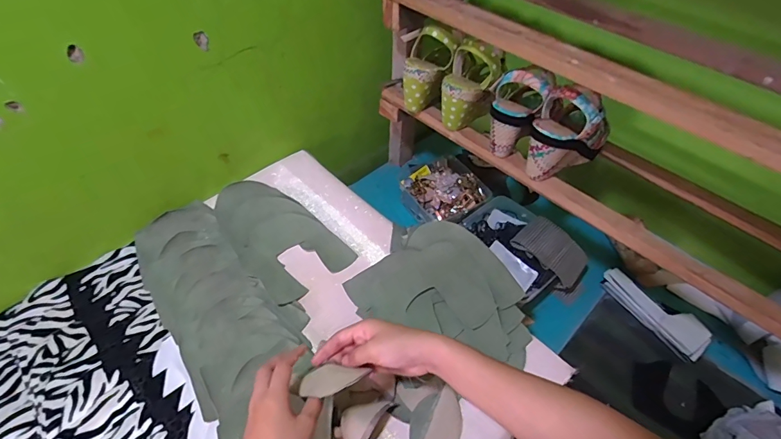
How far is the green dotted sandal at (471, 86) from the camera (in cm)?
68.2
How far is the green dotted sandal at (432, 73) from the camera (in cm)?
71.5
